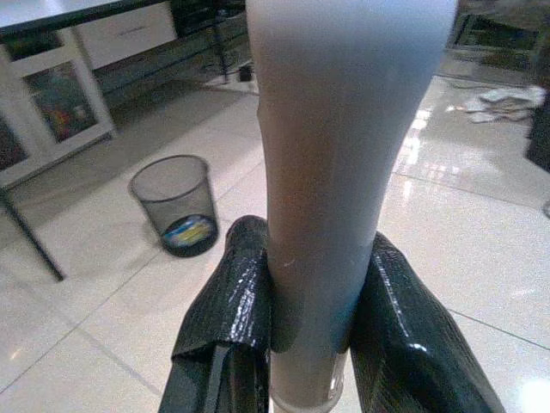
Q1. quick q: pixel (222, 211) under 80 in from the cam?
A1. Yes.

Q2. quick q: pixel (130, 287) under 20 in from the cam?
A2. No.

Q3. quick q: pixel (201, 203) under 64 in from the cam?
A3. Yes.

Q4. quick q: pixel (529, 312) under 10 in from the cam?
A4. No.

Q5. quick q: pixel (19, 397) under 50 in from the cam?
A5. Yes.

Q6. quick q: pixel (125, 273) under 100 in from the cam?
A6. Yes.

